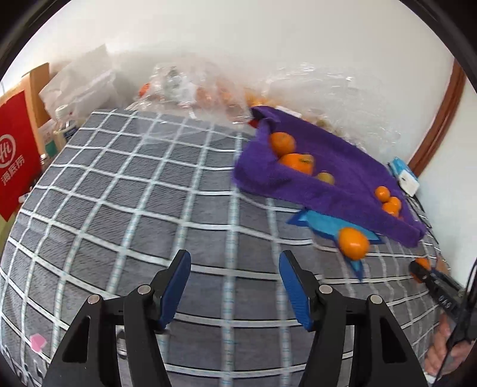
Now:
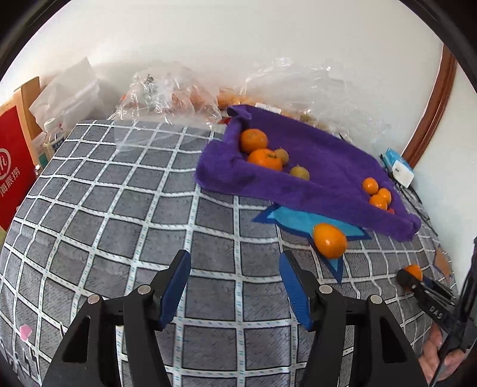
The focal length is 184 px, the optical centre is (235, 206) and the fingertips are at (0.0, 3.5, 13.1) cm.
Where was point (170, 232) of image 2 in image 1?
[211, 232]
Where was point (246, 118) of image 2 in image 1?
[274, 120]
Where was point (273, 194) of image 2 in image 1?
[303, 198]
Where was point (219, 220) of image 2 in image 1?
[259, 221]
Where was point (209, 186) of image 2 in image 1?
[246, 187]
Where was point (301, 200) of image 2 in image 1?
[330, 204]
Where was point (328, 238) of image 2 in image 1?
[352, 242]
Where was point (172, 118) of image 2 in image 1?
[197, 113]
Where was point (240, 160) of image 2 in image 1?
[279, 163]
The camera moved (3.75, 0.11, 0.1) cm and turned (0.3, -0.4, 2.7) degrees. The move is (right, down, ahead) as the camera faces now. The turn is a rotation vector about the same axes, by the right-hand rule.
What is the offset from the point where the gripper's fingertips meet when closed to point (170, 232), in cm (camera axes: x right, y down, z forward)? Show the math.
Same point in image 1: (211, 232)
Lens distortion: small
Without the rotation = (211, 232) rotated by (-0.3, 0.4, -2.7) degrees = (214, 234)
Parallax in x = 214 - 170 = 44 px
Pixels from centre = 214 - 235 = -21 px
Depth = (focal length * move right - pixels from centre * move ahead) / parallax = (184 * 3.75 - (-21) * 0.1) / 44 = (690 - (-2.1)) / 44 = 692.1 / 44 = 15.7 cm
Right of the camera ~ -5.8 cm
Down from the camera ~ 2.3 cm
From the fingertips = (right, down, depth) - fingertips = (-5.8, 2.3, 15.7) - (0.0, 3.5, 13.1) = (-5.8, -1.2, 2.6) cm
If I closed now, would that point be between the fingertips? no
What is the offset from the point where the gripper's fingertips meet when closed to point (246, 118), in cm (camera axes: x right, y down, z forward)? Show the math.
Same point in image 1: (274, 120)
Lens distortion: too large to triangulate
Estimated depth ~ 24.5 cm
Right of the camera ~ 1.5 cm
Down from the camera ~ -12.9 cm
From the fingertips = (right, down, depth) - fingertips = (1.5, -12.9, 24.5) - (0.0, 3.5, 13.1) = (1.5, -16.4, 11.4) cm
If I closed now, would that point be between the fingertips? no
